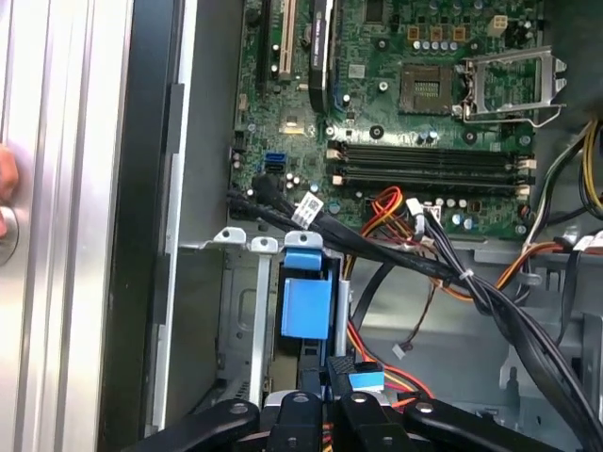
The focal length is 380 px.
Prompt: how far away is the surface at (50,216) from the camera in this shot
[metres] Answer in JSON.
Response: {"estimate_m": 0.353}

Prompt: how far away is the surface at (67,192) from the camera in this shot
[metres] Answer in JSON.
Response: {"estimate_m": 0.352}

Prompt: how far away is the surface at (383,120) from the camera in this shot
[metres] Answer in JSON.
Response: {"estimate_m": 0.309}

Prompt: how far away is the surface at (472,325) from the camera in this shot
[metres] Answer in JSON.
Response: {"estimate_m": 0.313}

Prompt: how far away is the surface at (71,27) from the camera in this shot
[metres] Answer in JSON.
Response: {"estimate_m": 0.356}

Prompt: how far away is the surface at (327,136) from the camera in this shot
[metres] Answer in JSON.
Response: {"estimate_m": 0.313}

